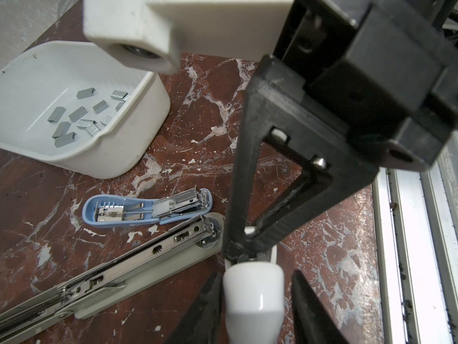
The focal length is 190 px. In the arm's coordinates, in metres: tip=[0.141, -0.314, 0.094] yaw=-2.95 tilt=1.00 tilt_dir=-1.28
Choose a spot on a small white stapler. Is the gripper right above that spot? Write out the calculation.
Small white stapler: pixel (253, 291)
Spot straight below the gripper: (255, 282)
Error right in the image ≈ 0.000 m
Error up in the image ≈ -0.003 m
Image right, in the arm's axes = (cos(yaw), sin(yaw)) = (cos(-2.95), sin(-2.95)) = (-0.982, -0.190)
Image up, in the arm's axes = (-sin(yaw), cos(yaw)) = (0.190, -0.982)
Move = error right * image right + error up * image up = 0.000 * (-0.982, -0.190) + (-0.003) * (0.190, -0.982) = (-0.001, 0.003) m
Goal = tip + move = (0.141, -0.314) + (-0.001, 0.003) = (0.140, -0.311) m
Distance to move = sqrt((-0.001)^2 + 0.003^2) = 0.003 m
Lined up (within 0.02 m)? 0.003 < 0.02, so yes
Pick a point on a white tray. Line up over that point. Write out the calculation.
White tray: pixel (116, 155)
Spot straight below the gripper: (255, 282)
Error right in the image ≈ -0.161 m
Error up in the image ≈ 0.119 m
Image right, in the arm's axes = (cos(yaw), sin(yaw)) = (cos(-2.95), sin(-2.95)) = (-0.982, -0.190)
Image up, in the arm's axes = (-sin(yaw), cos(yaw)) = (0.190, -0.982)
Move = error right * image right + error up * image up = -0.161 * (-0.982, -0.190) + 0.119 * (0.190, -0.982) = (0.181, -0.086) m
Goal = tip + move = (0.141, -0.314) + (0.181, -0.086) = (0.322, -0.400) m
Distance to move = sqrt(0.181^2 + (-0.086)^2) = 0.200 m
Lined up before moving (within 0.02 m)? 0.200 >= 0.02, so no
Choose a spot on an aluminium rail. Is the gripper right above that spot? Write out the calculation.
Aluminium rail: pixel (414, 238)
Spot straight below the gripper: (255, 282)
Error right in the image ≈ 0.128 m
Error up in the image ≈ 0.034 m
Image right, in the arm's axes = (cos(yaw), sin(yaw)) = (cos(-2.95), sin(-2.95)) = (-0.982, -0.190)
Image up, in the arm's axes = (-sin(yaw), cos(yaw)) = (0.190, -0.982)
Move = error right * image right + error up * image up = 0.128 * (-0.982, -0.190) + 0.034 * (0.190, -0.982) = (-0.119, -0.058) m
Goal = tip + move = (0.141, -0.314) + (-0.119, -0.058) = (0.022, -0.372) m
Distance to move = sqrt((-0.119)^2 + (-0.058)^2) = 0.132 m
Lined up (within 0.02 m)? 0.132 >= 0.02, so no
